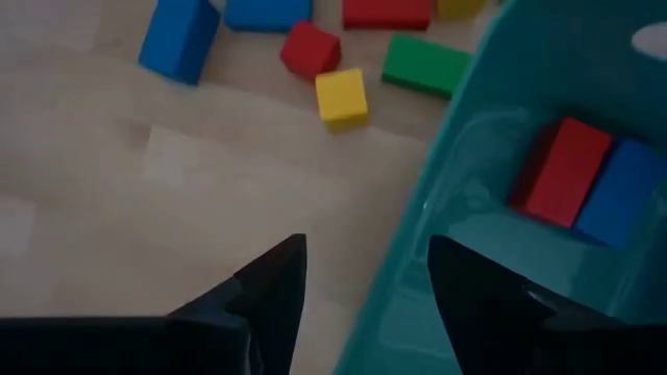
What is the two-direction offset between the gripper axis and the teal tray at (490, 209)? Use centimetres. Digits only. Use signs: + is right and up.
(9.5, -3.9)
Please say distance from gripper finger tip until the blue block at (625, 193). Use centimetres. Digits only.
18.6
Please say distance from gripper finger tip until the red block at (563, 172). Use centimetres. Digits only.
15.8
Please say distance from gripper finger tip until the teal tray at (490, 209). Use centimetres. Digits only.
15.6
